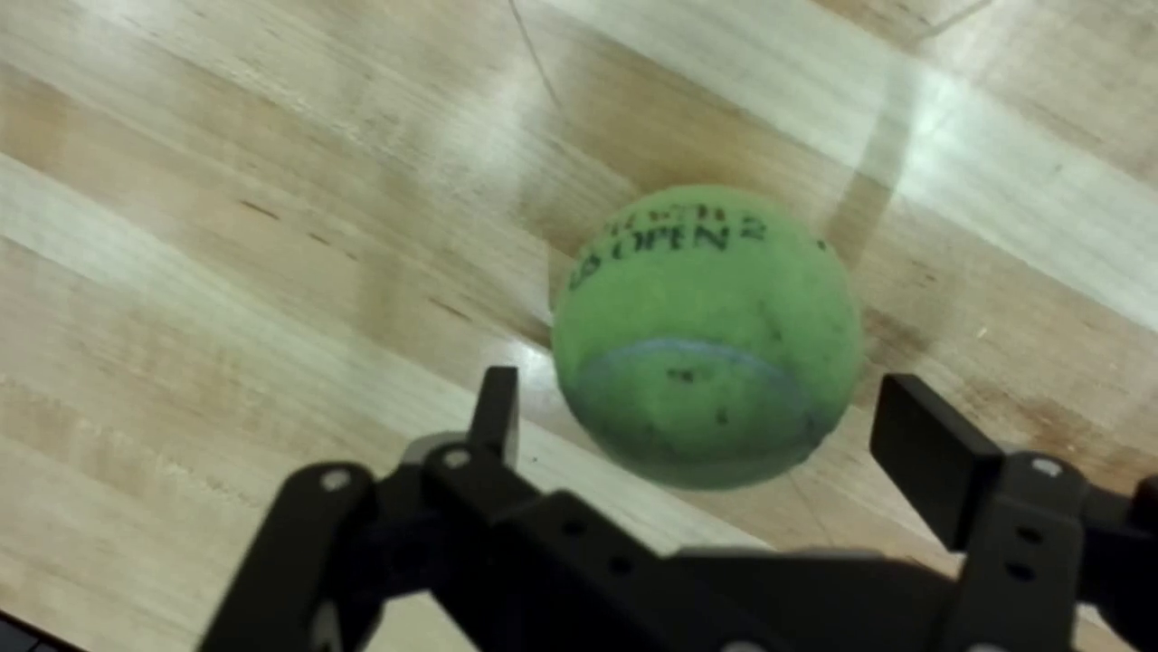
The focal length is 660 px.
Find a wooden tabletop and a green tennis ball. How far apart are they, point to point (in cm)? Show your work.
Wooden tabletop: pixel (226, 361), depth ≈ 21.5 cm
Green tennis ball: pixel (706, 335), depth ≈ 11.6 cm
Gap in the image plane ≈ 13.7 cm
Depth gap = 21.5 - 11.6 = 9.9 cm
Distance = √(gap in the image plane² + depth gap²) = √(13.7² + 9.9²) = 16.9 cm
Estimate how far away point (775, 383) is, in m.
0.12
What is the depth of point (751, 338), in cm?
11.6
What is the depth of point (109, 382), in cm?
22.6
